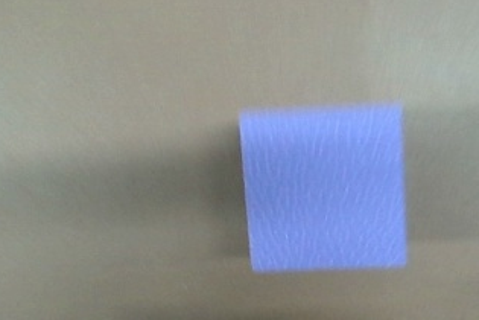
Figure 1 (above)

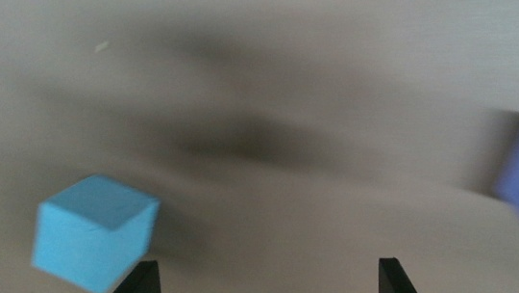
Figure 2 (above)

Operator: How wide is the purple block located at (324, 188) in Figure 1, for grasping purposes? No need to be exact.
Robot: Close to 6 centimeters.
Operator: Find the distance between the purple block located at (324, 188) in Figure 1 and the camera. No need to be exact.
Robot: Depth: 22 centimeters.
